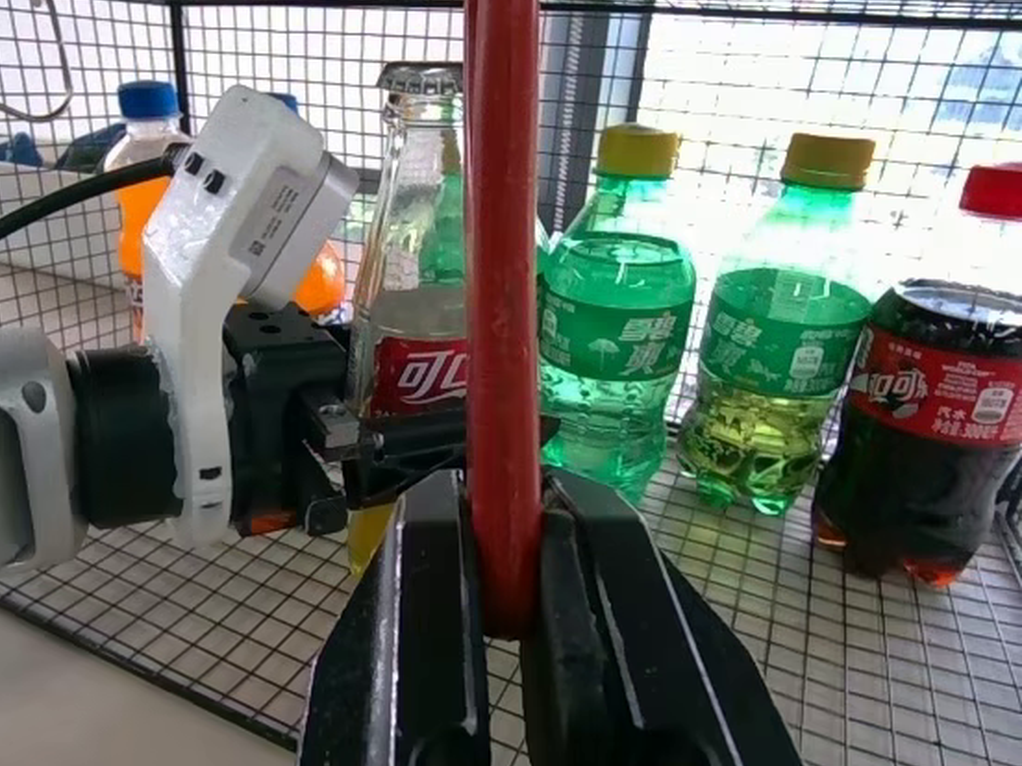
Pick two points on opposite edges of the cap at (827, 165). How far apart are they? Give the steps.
Real size ~ 1.9 cm
Edges: (825, 188), (830, 136)
Apparent size = sqrt((830 - 825)**2 + (188 - 136)**2) = 52 px
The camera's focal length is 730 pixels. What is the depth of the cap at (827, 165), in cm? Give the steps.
Distance from the camera = focal length * real size / apparent size = 730 * 1.9 / 52 = 26.7 cm
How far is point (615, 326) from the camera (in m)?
0.284
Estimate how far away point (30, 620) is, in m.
0.258
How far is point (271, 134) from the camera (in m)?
0.158
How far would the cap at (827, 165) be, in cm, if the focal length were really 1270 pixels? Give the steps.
Distance from the camera = focal length * real size / apparent size = 1270 * 1.9 / 52 = 46.4 cm
